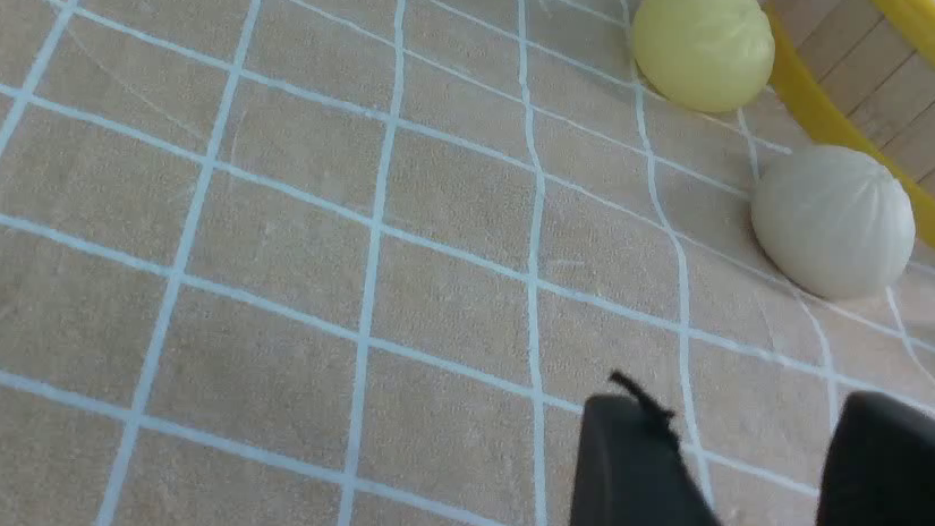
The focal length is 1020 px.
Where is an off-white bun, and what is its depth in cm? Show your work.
Location: (832, 220)
Endpoints: (771, 157), (896, 281)
Size in the image = sqrt((896 - 771)^2 + (281 - 157)^2) = 176 px
Physical size: about 5.4 cm
Distance from the camera = focal length * physical size / size in the image = 1020 * 5.4 / 176 = 31.3 cm
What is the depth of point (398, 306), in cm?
25.7
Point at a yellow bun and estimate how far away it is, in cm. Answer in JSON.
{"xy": [704, 42], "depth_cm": 36.0}
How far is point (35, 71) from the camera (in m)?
0.256
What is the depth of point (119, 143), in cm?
25.2
